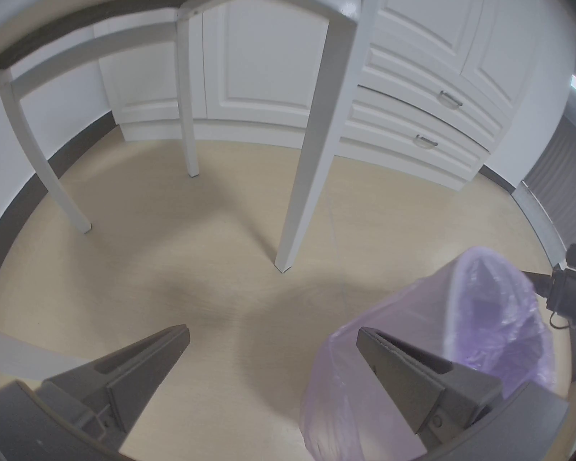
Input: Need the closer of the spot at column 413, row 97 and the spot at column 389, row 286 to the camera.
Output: The spot at column 389, row 286.
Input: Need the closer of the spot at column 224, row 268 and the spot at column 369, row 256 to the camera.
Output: The spot at column 224, row 268.
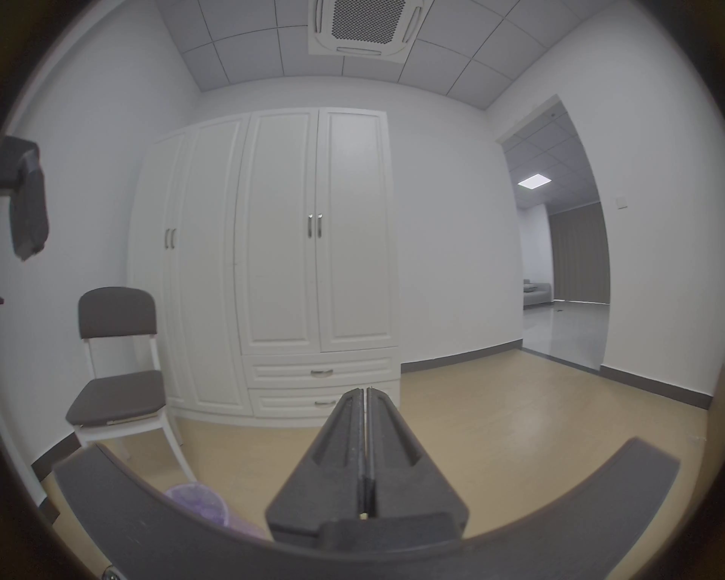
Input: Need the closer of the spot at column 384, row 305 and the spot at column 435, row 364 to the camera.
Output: The spot at column 384, row 305.
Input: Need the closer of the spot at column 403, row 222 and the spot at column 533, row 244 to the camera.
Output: The spot at column 403, row 222.
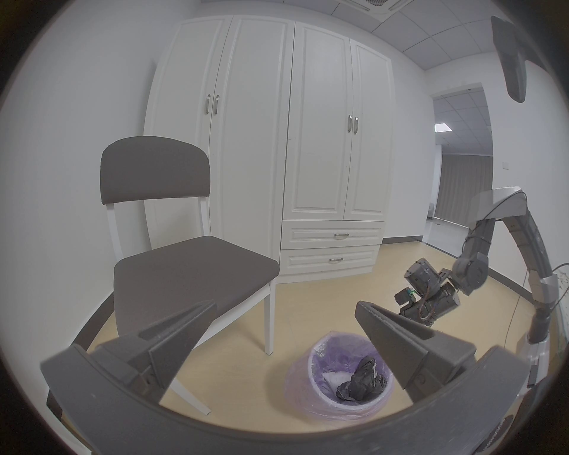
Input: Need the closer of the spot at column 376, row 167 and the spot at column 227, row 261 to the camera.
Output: The spot at column 227, row 261.
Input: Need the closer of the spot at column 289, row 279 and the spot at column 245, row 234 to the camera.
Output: The spot at column 245, row 234.
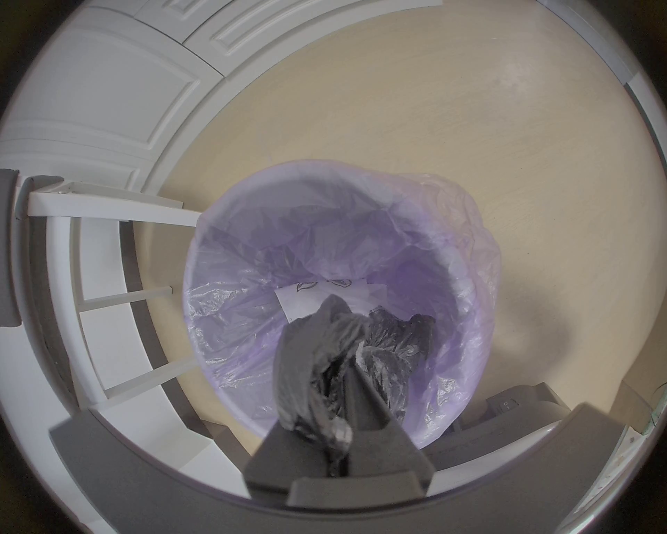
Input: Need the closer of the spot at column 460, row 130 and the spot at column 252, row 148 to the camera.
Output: The spot at column 460, row 130.
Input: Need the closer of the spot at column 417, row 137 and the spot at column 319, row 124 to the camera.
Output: The spot at column 417, row 137.
